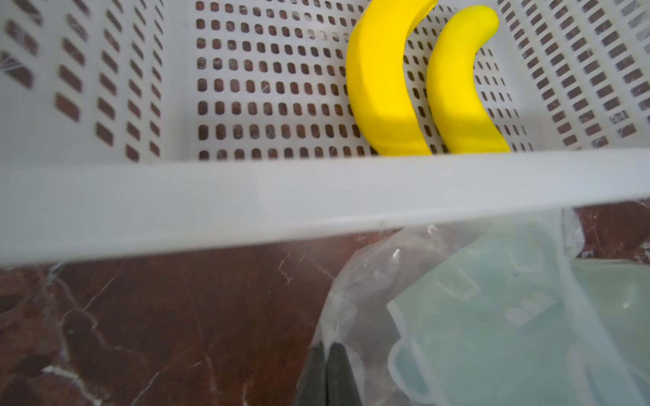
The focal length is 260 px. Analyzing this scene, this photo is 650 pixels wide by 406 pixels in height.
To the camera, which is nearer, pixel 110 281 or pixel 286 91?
pixel 110 281

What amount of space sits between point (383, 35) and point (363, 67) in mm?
30

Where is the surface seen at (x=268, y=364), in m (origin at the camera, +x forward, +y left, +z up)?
(0.125, 0.027, -0.074)

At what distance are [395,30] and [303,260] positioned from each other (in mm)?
151

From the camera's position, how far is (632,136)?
0.174 m

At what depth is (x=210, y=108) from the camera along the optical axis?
0.517 ft

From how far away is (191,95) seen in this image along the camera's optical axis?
15.7cm

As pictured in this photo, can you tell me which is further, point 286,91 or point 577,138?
point 577,138

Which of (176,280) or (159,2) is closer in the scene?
(176,280)

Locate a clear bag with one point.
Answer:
(499, 341)

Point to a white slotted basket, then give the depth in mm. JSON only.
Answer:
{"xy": [320, 197], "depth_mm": 45}

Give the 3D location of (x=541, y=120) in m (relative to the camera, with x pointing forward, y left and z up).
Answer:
(0.220, -0.185, 0.066)

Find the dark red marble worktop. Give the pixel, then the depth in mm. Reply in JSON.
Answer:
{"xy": [120, 341], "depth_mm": 115}

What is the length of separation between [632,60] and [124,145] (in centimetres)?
30.5

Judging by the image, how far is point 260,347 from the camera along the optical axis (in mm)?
126

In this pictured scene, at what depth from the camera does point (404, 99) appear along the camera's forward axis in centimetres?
15.7

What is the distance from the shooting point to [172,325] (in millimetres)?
122

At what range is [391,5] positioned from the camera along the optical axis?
180 millimetres

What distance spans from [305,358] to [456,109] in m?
0.172

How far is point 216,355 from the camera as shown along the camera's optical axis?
0.121 meters
